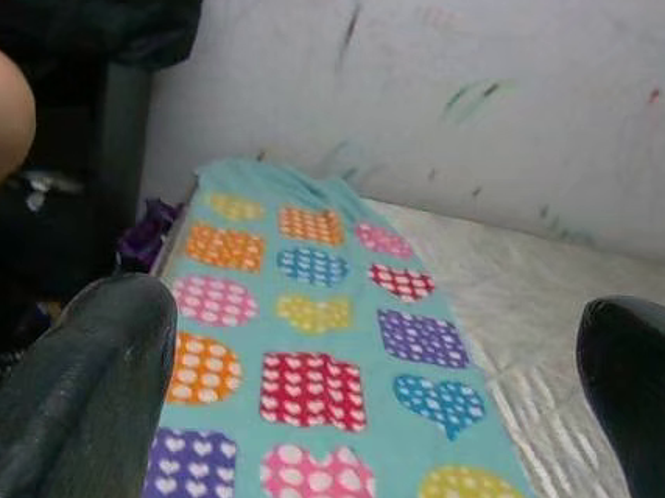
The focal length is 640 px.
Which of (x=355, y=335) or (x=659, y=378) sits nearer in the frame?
(x=659, y=378)

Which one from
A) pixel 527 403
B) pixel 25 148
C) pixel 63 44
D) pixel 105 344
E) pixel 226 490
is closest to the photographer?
pixel 105 344

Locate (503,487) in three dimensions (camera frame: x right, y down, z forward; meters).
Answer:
(0.195, 0.272, 0.704)

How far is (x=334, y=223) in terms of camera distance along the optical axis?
4.186 feet

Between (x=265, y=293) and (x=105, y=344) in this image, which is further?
(x=265, y=293)

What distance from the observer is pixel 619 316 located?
9.1cm

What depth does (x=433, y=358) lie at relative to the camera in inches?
36.37

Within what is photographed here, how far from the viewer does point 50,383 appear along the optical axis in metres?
0.066

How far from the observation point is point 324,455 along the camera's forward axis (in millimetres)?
688

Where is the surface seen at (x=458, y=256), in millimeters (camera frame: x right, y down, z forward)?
(267, 16, 1334)

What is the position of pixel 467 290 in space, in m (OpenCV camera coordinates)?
(0.255, 0.079, 1.185)

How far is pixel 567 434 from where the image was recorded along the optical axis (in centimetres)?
83.4

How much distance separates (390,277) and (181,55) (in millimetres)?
534

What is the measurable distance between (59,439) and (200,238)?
3.381 ft

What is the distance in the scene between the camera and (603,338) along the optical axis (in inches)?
3.73

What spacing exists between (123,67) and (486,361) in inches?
29.96

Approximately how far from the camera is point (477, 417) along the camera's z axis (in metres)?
0.815

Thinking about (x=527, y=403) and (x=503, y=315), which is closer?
(x=527, y=403)

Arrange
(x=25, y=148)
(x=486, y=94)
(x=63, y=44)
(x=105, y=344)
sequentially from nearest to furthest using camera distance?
(x=105, y=344)
(x=25, y=148)
(x=63, y=44)
(x=486, y=94)

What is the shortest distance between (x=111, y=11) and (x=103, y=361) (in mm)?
1052

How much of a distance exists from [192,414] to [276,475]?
0.120 meters

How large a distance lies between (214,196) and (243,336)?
0.458 metres

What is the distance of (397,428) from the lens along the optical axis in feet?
2.479
